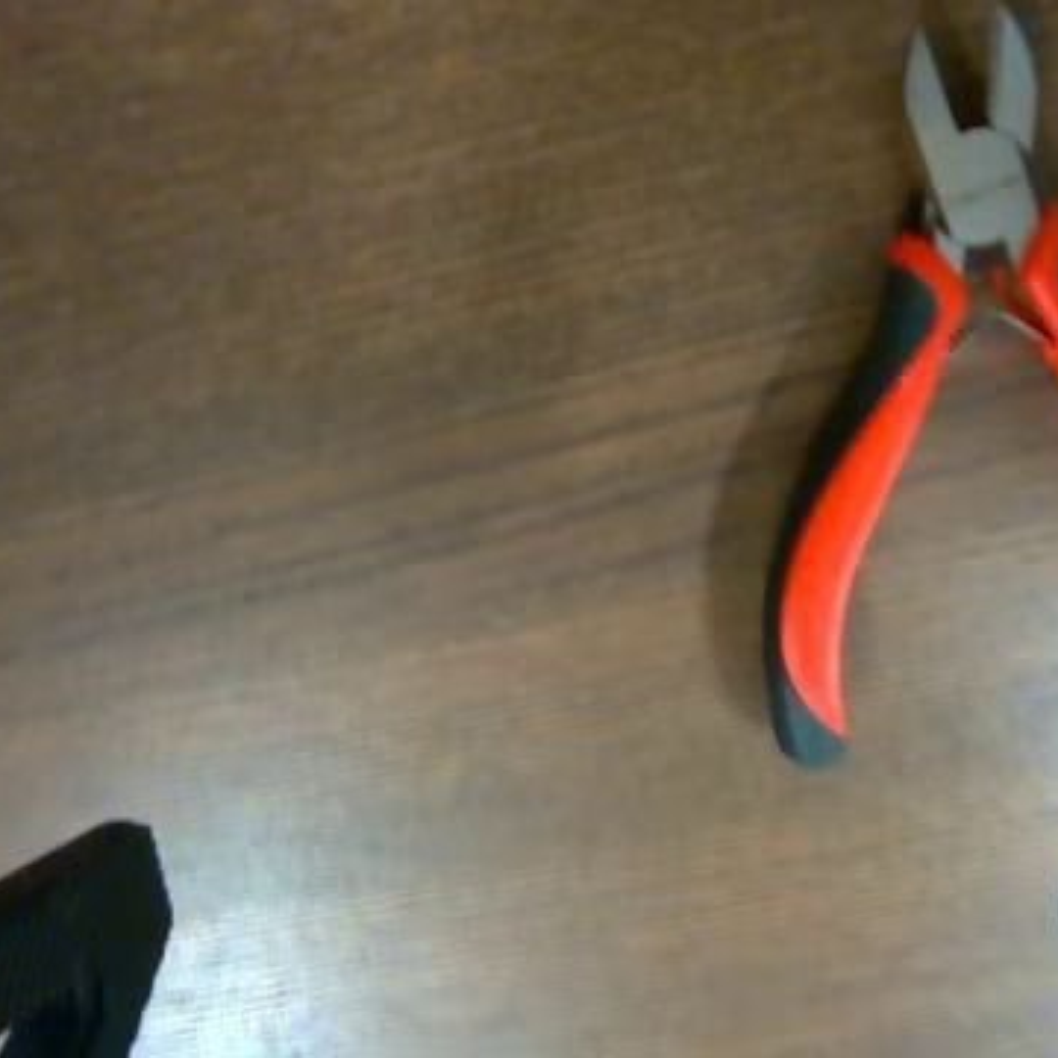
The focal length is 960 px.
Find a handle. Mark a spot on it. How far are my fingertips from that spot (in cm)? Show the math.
Where the fingertips would meet: pixel (614, 868), depth ≈ 9.5 cm
Handle: pixel (865, 439), depth ≈ 14.1 cm
Ahead = object depth - fingertip depth = 14.1 - 9.5 = 4.6 cm
Right of the fingertips ≈ 3.6 cm
Down from the fingertips ≈ -4.7 cm
Straight-line distance = √(ahead² + right² + down²) = √(4.6² + 3.6² + (-4.7)²) = 7.5 cm
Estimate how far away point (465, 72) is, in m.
0.14
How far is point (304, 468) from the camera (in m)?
0.15
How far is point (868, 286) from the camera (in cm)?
14.4
